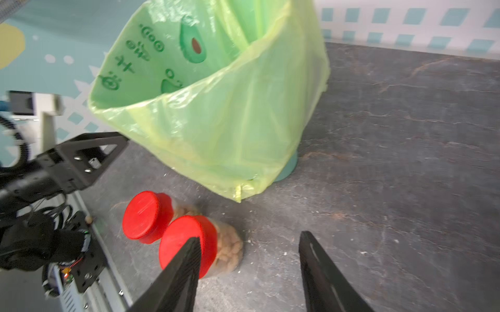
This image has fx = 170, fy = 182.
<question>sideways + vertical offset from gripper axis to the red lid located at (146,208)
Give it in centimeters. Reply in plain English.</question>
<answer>To center the red lid located at (146,208) on the tool axis, the gripper moves 14.6 centimeters to the left and 9.6 centimeters down.</answer>
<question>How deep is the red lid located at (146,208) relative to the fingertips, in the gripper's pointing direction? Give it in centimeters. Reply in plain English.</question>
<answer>The remaining forward travel before the fingers are even with the red lid located at (146,208) is 12.9 centimeters.</answer>
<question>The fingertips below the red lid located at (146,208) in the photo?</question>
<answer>Yes.</answer>
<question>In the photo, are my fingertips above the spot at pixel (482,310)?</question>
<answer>Yes.</answer>
